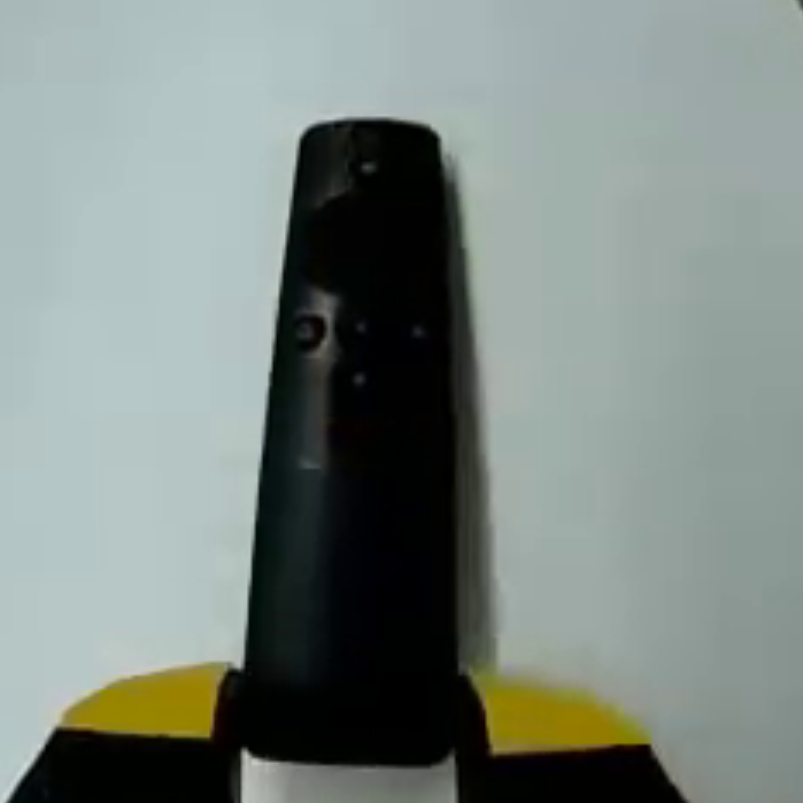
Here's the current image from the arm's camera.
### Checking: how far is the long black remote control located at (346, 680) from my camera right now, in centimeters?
Depth: 10.8 cm.

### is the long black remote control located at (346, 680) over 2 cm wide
yes

